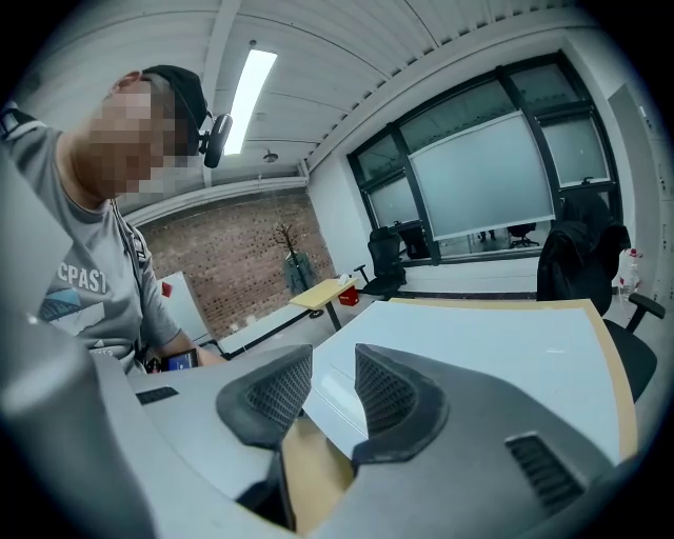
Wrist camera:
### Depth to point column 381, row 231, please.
about 2.2 metres

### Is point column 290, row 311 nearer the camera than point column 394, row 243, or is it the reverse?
point column 394, row 243

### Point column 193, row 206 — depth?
about 2.1 metres

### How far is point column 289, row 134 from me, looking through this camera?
about 1.9 metres

